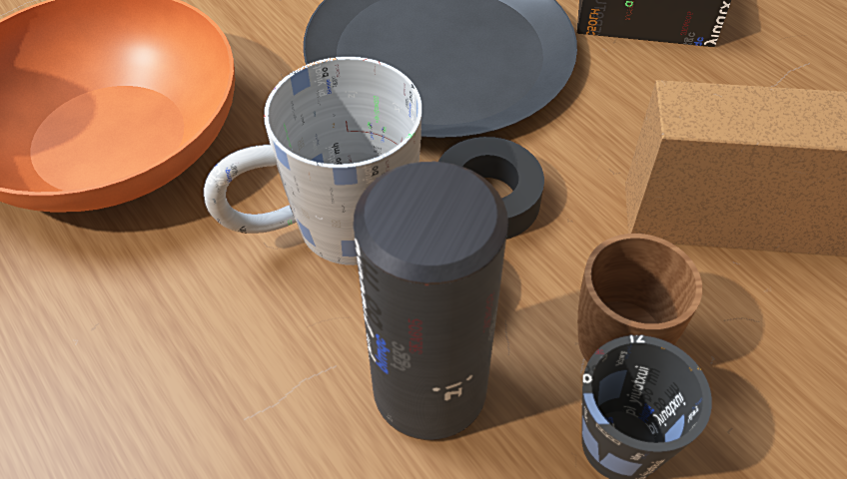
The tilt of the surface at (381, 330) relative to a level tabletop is 90°.
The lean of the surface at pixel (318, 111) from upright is 3°.
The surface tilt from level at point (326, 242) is 84°.
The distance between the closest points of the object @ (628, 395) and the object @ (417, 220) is 38 mm.
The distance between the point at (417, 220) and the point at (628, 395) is 151 mm.
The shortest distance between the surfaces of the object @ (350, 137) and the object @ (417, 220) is 47 mm.
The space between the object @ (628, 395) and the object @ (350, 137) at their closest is 120 mm.
